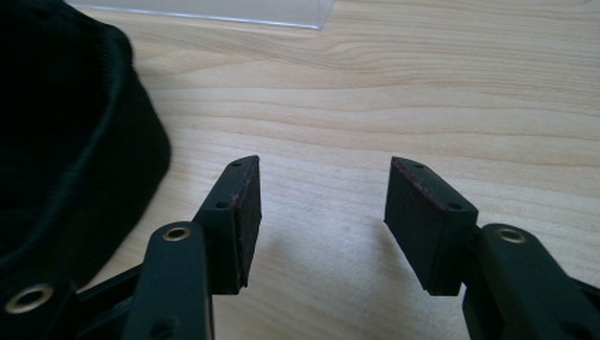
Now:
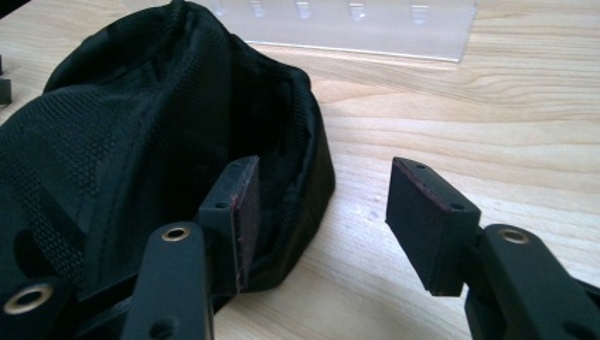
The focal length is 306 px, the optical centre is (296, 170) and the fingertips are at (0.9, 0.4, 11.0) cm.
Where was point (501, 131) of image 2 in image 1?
[351, 96]
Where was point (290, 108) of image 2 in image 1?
[99, 72]
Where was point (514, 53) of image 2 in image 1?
[371, 20]
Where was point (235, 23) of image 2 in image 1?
out of view
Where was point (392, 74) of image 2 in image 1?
[253, 42]
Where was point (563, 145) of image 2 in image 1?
[405, 108]
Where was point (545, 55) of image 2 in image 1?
[398, 23]
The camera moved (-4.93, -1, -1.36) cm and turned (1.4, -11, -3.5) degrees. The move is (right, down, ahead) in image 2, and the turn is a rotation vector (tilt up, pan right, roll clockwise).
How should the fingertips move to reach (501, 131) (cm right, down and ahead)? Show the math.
Same point in image 1: (351, 96)
Lens distortion: small
With the camera's turn undone = (351, 96) rotated by (-1.4, 11, 3.5) degrees = (419, 105)
Parallax in x = 419 - 501 = -82 px
Pixels from centre = 419 - 296 = 123 px
Depth = (focal length × move right - pixels from centre × move ahead) / parallax = (306 × (-4.93) - 123 × (-1.36)) / (-82) = (-1508.58 - (-167.28)) / (-82) = -1341.3 / (-82) = 16.4 cm
Right of the camera ≈ 11.2 cm
Down from the camera ≈ -2.1 cm
Offset = (right, down, depth) - fingertips = (11.2, -2.1, 16.4) - (0.9, 0.4, 11.0) = (10.3, -2.5, 5.4) cm
Would the fingertips close on that exact spot? no
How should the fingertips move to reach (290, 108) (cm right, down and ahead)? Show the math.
Same point in image 1: (99, 72)
Lens distortion: small
With the camera's turn undone = (99, 72) rotated by (-1.4, 11, 3.5) degrees = (180, 80)
Parallax in x = 180 - 290 = -110 px
Pixels from centre = 180 - 296 = -116 px
Depth = (focal length × move right - pixels from centre × move ahead) / parallax = (306 × (-4.93) - (-116) × (-1.36)) / (-110) = (-1508.58 - 157.76) / (-110) = -1666.34 / (-110) = 15.1 cm
Right of the camera = (x - centre x) × depth / focal length = (290 - 296) × 15.1 / 306 = -0.3 cm
Down from the camera = (y - centre y) × depth / focal length = (108 - 170) × 15.1 / 306 = -3.1 cm
Offset = (right, down, depth) - fingertips = (-0.3, -3.1, 15.1) - (0.9, 0.4, 11.0) = (-1.2, -3.5, 4.1) cm
Would the fingertips close on that exact spot? no
